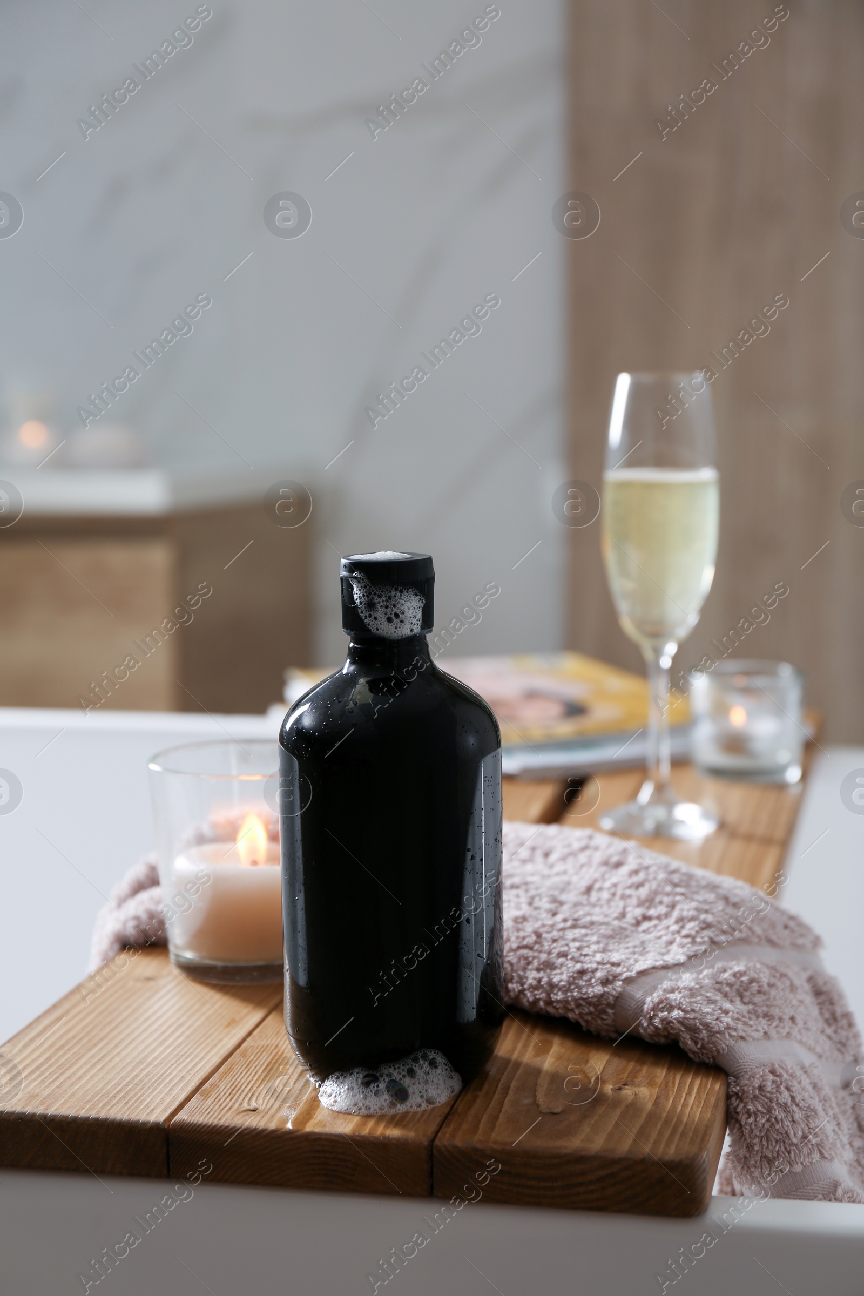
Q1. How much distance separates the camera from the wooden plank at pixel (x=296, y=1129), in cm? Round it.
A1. 57

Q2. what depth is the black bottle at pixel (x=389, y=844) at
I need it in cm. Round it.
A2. 58

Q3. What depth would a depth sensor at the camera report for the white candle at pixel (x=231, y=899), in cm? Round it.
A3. 67

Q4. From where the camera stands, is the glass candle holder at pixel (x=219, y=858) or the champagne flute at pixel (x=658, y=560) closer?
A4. glass candle holder

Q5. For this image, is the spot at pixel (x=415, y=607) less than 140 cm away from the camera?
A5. yes

